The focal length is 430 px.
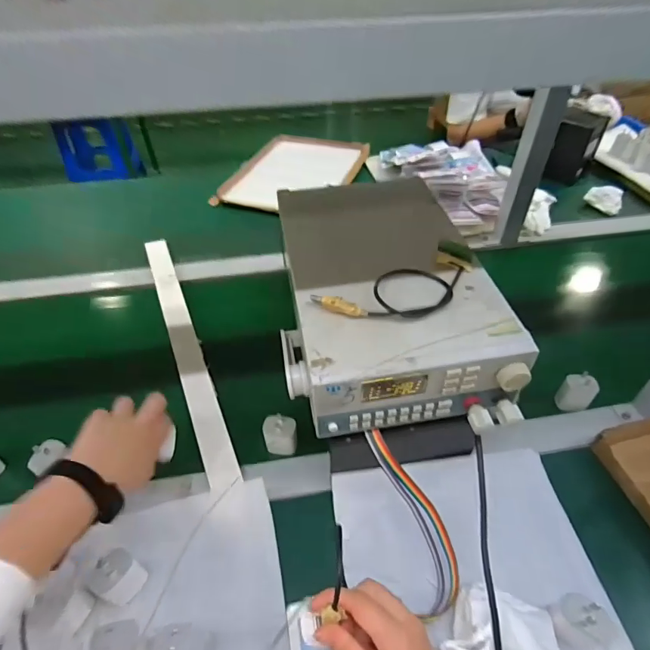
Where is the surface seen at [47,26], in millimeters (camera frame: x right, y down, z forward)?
(-144, -154, 237)

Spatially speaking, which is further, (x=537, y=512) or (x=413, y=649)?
(x=537, y=512)

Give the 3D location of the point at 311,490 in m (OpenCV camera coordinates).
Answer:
(-0.015, 0.190, 0.487)

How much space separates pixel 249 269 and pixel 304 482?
47.4cm

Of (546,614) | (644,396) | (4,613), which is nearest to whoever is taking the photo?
(4,613)

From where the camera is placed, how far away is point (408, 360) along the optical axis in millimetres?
385

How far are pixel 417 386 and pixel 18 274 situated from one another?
3.424 feet

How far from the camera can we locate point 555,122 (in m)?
0.72

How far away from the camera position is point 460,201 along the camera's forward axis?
3.071 ft

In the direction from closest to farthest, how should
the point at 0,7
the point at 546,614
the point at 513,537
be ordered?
the point at 0,7 < the point at 546,614 < the point at 513,537

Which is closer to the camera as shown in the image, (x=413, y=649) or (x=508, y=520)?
(x=413, y=649)

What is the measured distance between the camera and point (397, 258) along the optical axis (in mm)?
638

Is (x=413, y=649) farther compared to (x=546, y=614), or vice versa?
(x=546, y=614)

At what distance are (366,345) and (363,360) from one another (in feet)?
0.06

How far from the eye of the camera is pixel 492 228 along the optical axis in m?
0.89

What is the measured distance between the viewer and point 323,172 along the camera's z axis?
1.11 metres

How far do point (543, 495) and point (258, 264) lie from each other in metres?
0.61

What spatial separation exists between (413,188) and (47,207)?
2.967ft

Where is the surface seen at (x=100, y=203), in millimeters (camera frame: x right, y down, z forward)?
(-575, -309, 1142)

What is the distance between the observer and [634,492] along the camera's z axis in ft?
1.57

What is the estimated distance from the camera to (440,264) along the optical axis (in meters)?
0.48

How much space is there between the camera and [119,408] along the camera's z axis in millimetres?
466

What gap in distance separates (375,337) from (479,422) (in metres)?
0.13
